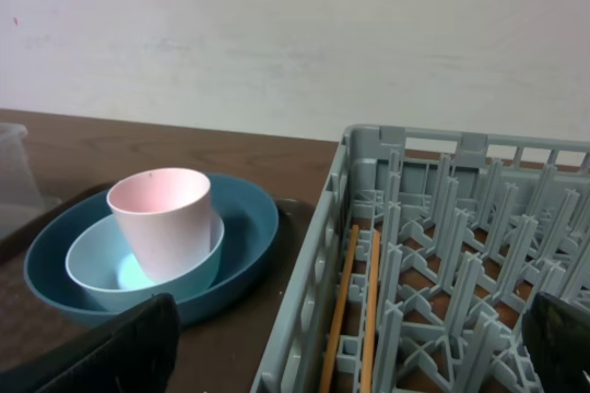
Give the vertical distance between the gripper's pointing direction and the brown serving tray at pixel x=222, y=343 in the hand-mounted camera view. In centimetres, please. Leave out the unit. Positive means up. -14.4
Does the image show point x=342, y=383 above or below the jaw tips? below
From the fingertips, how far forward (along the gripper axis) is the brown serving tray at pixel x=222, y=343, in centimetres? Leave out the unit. 12.6
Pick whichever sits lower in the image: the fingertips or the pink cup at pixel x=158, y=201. the fingertips
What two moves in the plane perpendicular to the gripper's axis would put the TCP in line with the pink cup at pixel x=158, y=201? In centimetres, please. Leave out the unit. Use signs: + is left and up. [16.8, -6.4]
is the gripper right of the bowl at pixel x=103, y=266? yes
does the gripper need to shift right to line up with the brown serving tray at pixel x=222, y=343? no
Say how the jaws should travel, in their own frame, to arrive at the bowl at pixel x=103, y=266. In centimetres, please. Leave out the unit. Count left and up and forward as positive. [21.2, -11.2, 17.8]
